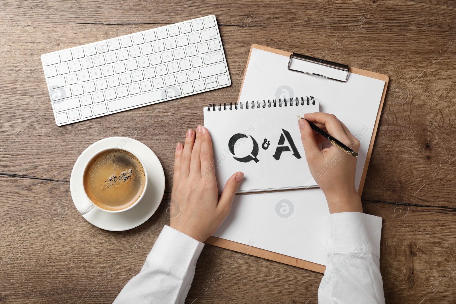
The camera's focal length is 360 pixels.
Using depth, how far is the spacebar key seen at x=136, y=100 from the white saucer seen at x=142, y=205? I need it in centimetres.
About 16.4 cm.
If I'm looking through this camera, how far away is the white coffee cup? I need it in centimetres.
About 50.2 cm.
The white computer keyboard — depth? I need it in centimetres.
About 55.9 cm.
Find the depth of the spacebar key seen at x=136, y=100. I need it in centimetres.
About 55.9 cm.
